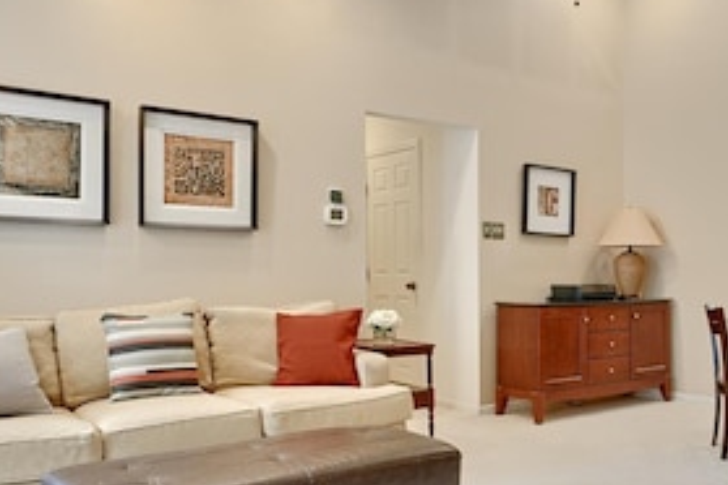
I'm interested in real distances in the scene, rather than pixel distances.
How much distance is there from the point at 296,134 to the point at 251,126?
0.29m

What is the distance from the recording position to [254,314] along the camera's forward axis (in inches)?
167

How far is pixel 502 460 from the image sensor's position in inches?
160

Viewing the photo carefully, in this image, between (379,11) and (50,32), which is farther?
(379,11)

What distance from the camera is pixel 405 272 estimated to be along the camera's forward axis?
20.8 ft

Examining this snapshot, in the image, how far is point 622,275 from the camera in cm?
589

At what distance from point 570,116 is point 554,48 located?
0.55m

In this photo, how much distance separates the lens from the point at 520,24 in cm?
575

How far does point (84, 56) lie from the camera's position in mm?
4321

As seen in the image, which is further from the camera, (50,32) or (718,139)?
(718,139)

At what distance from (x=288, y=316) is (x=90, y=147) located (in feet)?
4.43

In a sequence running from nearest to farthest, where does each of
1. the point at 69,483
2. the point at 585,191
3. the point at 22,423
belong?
the point at 69,483 < the point at 22,423 < the point at 585,191

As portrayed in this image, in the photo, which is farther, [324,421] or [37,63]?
[37,63]

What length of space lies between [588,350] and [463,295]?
1.02 m

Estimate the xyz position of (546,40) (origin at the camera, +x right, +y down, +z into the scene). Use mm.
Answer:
(1468, -1597, 5870)

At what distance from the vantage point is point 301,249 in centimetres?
491

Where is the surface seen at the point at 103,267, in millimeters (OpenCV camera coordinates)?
(-1340, 141, 4341)

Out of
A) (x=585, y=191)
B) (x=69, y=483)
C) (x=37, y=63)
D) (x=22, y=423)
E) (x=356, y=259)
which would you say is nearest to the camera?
(x=69, y=483)

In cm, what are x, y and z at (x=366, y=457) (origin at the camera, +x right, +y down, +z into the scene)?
(2, 75, 262)

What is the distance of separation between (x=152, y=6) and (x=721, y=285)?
429 centimetres

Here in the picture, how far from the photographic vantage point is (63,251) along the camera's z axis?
4257 millimetres

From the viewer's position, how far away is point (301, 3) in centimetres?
494

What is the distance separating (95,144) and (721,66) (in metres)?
4.35
